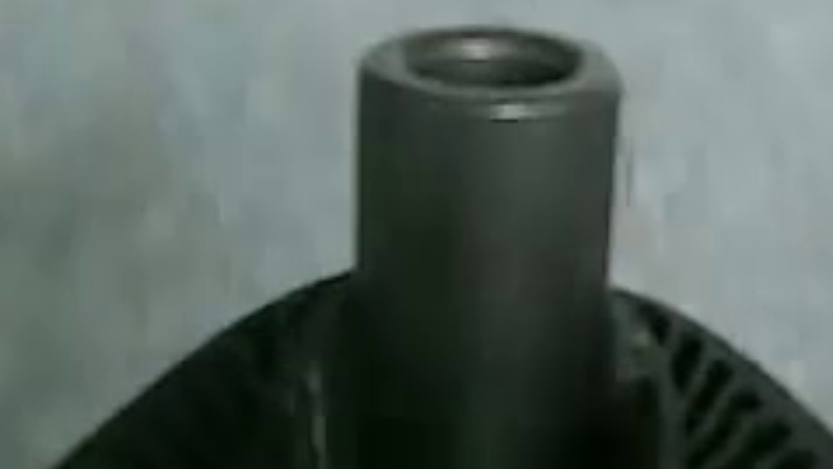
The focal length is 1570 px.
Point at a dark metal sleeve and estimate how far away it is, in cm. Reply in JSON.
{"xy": [484, 127], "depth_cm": 10.0}
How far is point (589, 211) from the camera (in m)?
0.105
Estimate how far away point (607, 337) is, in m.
0.112
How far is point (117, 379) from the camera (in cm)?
42.4
